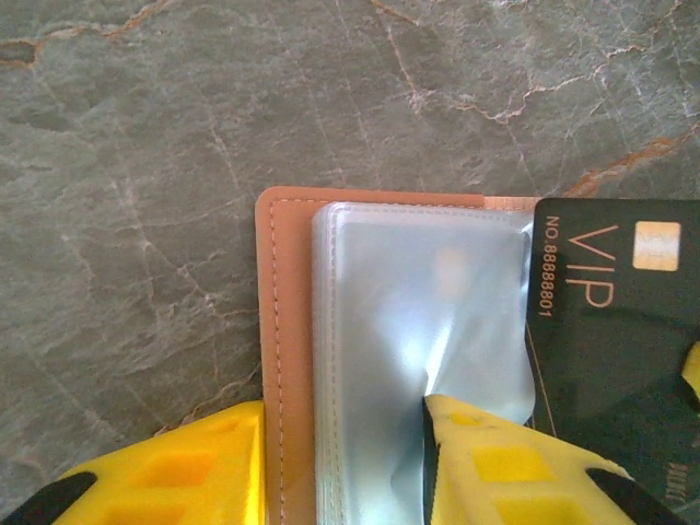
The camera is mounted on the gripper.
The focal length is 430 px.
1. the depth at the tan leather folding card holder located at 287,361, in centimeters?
about 9.3cm
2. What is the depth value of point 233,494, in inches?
about 2.6in
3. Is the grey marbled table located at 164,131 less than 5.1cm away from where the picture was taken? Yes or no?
no
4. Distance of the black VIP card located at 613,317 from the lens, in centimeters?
about 9.8cm
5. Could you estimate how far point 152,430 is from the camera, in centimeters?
about 8.8cm
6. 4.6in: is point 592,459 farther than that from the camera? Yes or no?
no
